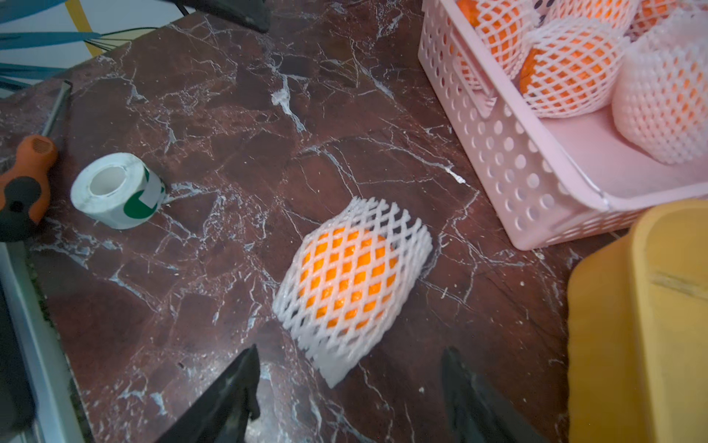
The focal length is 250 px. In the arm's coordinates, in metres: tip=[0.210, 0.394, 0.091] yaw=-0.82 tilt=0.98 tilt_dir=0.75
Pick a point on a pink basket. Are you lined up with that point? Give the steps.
Pink basket: pixel (569, 182)
Spot straight below the gripper: (348, 363)
Gap right in the image: about 0.108 m
Gap up in the image: about 0.073 m
Image right, in the arm's axes = (cos(yaw), sin(yaw)) = (cos(-0.82), sin(-0.82)) = (0.682, -0.731)
Image up, in the arm's axes = (-sin(yaw), cos(yaw)) = (0.731, 0.682)
Move = gap right * image right + gap up * image up = 0.108 * (0.682, -0.731) + 0.073 * (0.731, 0.682) = (0.127, -0.029) m
New position = tip + move = (0.210, 0.394) + (0.127, -0.029) = (0.337, 0.365) m
Length of the move = sqrt(0.127^2 + (-0.029)^2) = 0.130 m
Lined up (within 0.02 m)? 0.130 >= 0.02, so no
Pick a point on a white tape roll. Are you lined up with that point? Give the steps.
White tape roll: pixel (116, 188)
Spot straight below the gripper: (348, 363)
Gap right in the image: about -0.188 m
Gap up in the image: about 0.114 m
Image right, in the arm's axes = (cos(yaw), sin(yaw)) = (cos(-0.82), sin(-0.82)) = (0.682, -0.731)
Image up, in the arm's axes = (-sin(yaw), cos(yaw)) = (0.731, 0.682)
Move = gap right * image right + gap up * image up = -0.188 * (0.682, -0.731) + 0.114 * (0.731, 0.682) = (-0.045, 0.215) m
New position = tip + move = (0.210, 0.394) + (-0.045, 0.215) = (0.165, 0.609) m
Length of the move = sqrt((-0.045)^2 + 0.215^2) = 0.220 m
Lined up (within 0.02 m)? 0.220 >= 0.02, so no
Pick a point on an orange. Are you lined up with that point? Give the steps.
Orange: pixel (352, 253)
Spot straight below the gripper: (348, 363)
Gap right in the image: about 0.002 m
Gap up in the image: about 0.053 m
Image right, in the arm's axes = (cos(yaw), sin(yaw)) = (cos(-0.82), sin(-0.82)) = (0.682, -0.731)
Image up, in the arm's axes = (-sin(yaw), cos(yaw)) = (0.731, 0.682)
Move = gap right * image right + gap up * image up = 0.002 * (0.682, -0.731) + 0.053 * (0.731, 0.682) = (0.040, 0.035) m
New position = tip + move = (0.210, 0.394) + (0.040, 0.035) = (0.250, 0.429) m
Length of the move = sqrt(0.040^2 + 0.035^2) = 0.053 m
Lined up (within 0.02 m)? 0.053 >= 0.02, so no
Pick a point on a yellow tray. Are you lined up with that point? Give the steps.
Yellow tray: pixel (638, 288)
Spot straight below the gripper: (348, 363)
Gap right in the image: about 0.137 m
Gap up in the image: about 0.030 m
Image right, in the arm's axes = (cos(yaw), sin(yaw)) = (cos(-0.82), sin(-0.82)) = (0.682, -0.731)
Image up, in the arm's axes = (-sin(yaw), cos(yaw)) = (0.731, 0.682)
Move = gap right * image right + gap up * image up = 0.137 * (0.682, -0.731) + 0.030 * (0.731, 0.682) = (0.115, -0.080) m
New position = tip + move = (0.210, 0.394) + (0.115, -0.080) = (0.325, 0.314) m
Length of the move = sqrt(0.115^2 + (-0.080)^2) = 0.140 m
Lined up (within 0.02 m)? 0.140 >= 0.02, so no
